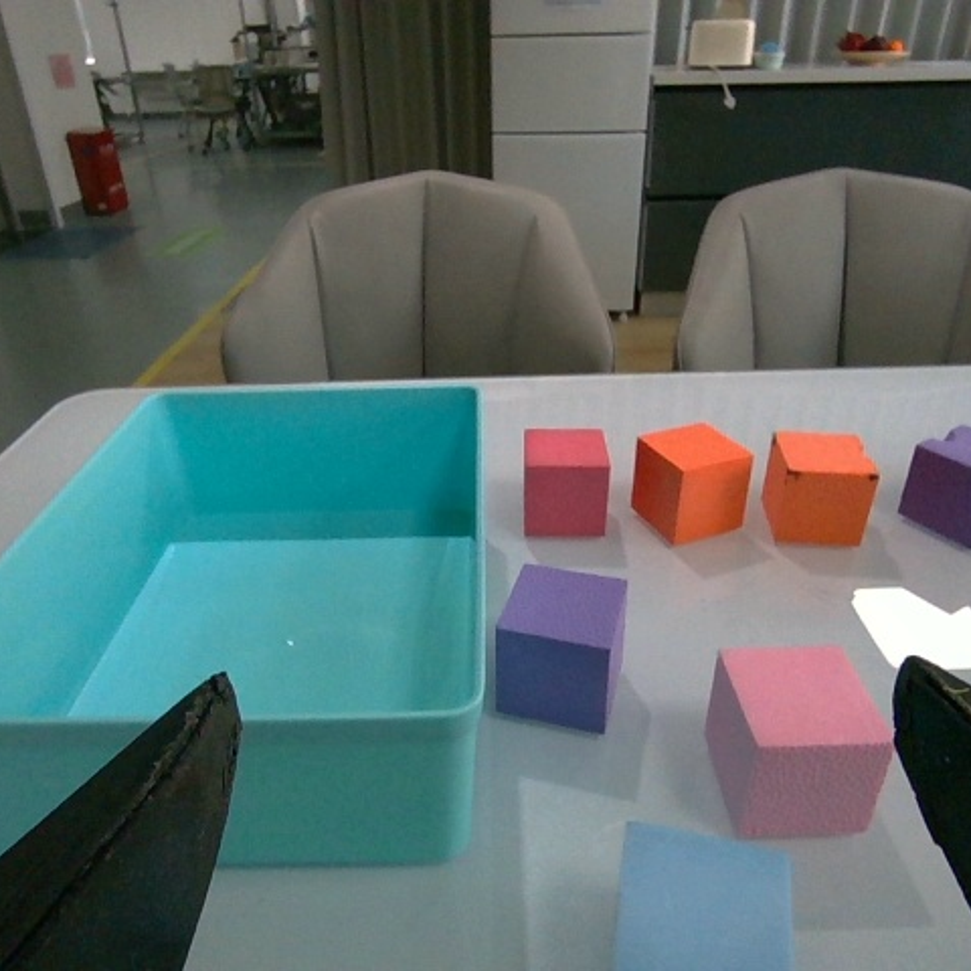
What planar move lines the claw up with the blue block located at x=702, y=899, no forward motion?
0.070 metres right, 0.184 metres down
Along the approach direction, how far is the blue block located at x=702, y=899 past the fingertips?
0.090 metres
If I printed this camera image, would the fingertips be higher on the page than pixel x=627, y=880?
yes
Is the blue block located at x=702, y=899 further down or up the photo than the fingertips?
down
